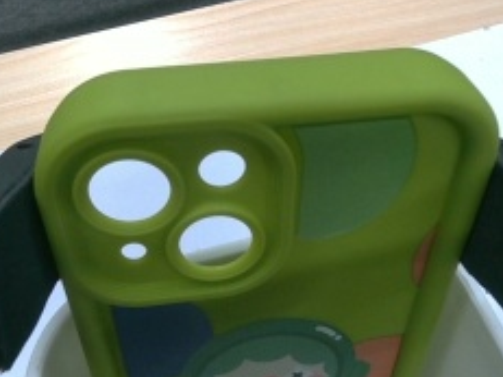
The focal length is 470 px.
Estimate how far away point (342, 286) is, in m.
0.082
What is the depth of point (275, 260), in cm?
7.3
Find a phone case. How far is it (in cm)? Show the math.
Pixel: (262, 186)
Endpoints: (44, 216), (473, 216)
Span in the image = 473 − 44 = 429 px
Actual span ≈ 6.6 cm
Distance = focal length × actual span / span in the image = 470 × 6.6 / 429 = 7.2 cm
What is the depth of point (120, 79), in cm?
6.7
